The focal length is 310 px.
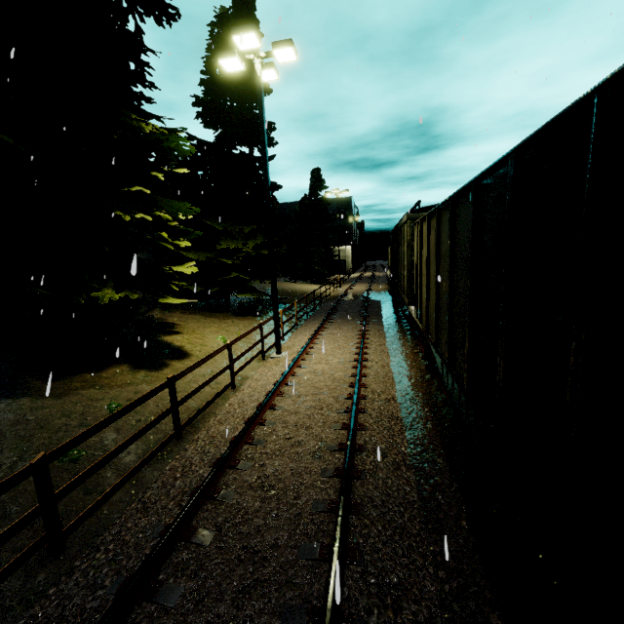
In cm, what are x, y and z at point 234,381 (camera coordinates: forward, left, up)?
(895, 222, -200)

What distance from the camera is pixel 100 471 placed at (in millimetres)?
5172

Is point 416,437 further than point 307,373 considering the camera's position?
No

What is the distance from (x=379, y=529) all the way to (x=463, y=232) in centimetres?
424

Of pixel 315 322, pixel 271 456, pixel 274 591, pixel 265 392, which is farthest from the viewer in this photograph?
pixel 315 322

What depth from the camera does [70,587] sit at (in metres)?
3.54

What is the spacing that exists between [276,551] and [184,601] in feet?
3.42

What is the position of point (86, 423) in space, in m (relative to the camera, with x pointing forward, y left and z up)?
(6.09, 4.41, -2.18)

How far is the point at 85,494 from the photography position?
15.6 ft

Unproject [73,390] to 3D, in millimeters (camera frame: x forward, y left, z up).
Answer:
(7211, 5510, -1814)

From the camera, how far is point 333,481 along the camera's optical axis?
4879 millimetres

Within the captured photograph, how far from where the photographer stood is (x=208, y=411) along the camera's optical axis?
757 centimetres

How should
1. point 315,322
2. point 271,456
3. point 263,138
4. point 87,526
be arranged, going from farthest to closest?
point 315,322
point 263,138
point 271,456
point 87,526

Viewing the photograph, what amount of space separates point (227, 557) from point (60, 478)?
3.11 m

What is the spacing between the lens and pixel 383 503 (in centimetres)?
442

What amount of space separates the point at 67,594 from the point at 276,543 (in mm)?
2320

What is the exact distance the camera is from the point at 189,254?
15.7m

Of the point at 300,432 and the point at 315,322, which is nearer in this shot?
the point at 300,432

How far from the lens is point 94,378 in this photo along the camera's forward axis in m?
7.86

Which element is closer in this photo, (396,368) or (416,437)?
(416,437)

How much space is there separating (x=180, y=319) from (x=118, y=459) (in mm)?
10011

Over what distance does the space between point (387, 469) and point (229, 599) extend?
285 cm

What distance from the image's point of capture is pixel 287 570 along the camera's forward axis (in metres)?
3.53
